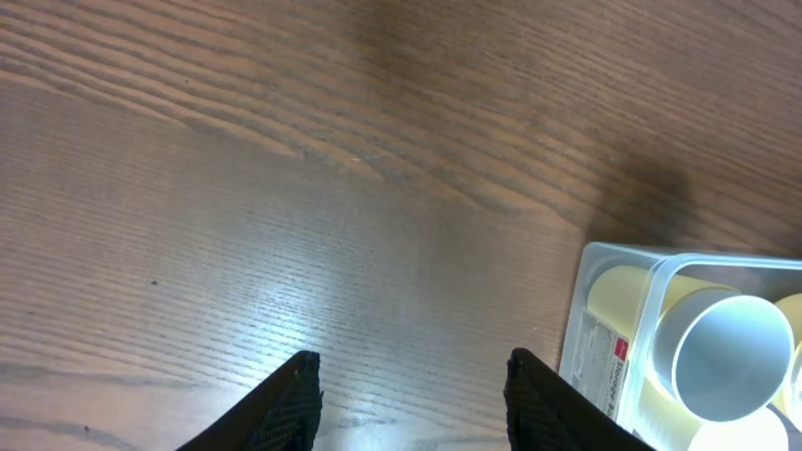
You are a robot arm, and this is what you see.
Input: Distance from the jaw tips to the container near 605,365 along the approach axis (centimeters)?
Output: Still 12.4cm.
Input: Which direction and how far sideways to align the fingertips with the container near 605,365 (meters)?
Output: That's 0.130m right.
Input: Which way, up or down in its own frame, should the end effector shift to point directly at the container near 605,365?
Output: Move the gripper down.
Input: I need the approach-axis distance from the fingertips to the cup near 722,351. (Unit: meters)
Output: Around 0.116m to go.
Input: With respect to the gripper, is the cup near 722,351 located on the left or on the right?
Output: Right!
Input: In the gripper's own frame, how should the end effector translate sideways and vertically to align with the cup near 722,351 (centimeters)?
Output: Go 19.4cm right and 10.4cm down.
